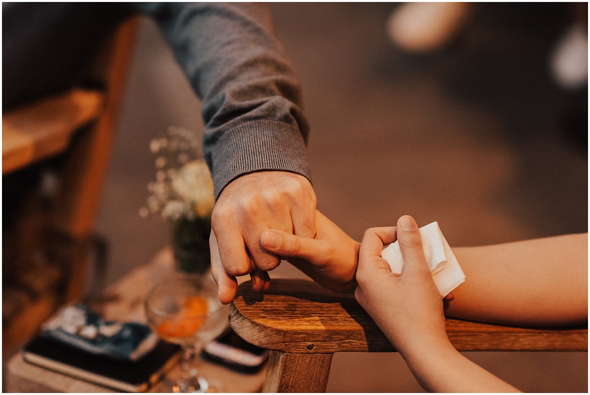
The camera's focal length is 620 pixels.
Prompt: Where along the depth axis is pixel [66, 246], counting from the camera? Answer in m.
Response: 1.150 m

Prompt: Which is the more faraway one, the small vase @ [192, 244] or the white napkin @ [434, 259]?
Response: the small vase

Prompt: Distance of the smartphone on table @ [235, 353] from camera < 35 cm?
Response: no

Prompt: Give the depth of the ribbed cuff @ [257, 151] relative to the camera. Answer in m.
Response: 0.616 m

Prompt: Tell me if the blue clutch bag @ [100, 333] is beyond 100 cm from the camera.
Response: no

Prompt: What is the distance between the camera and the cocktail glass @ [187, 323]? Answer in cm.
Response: 70.4 cm

